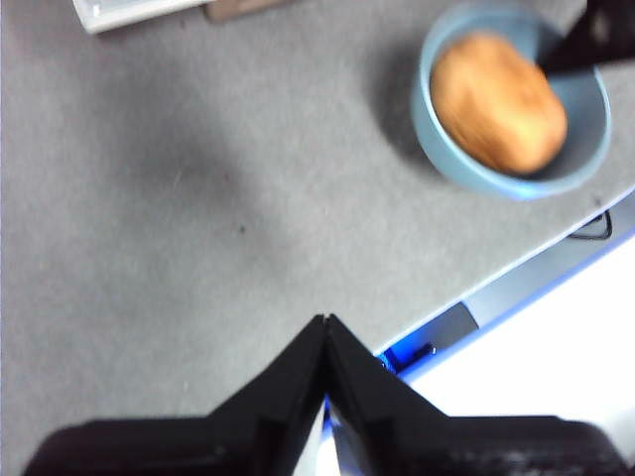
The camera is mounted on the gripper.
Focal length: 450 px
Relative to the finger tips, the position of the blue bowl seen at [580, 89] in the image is higher.
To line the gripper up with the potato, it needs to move 96 millimeters right.
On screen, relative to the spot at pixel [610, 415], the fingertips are higher.
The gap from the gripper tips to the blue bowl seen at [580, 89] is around 255 millimeters.
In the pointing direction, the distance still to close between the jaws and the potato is 165 millimeters.
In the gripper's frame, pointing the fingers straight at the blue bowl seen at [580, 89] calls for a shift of 158 millimeters right and 59 millimeters up.
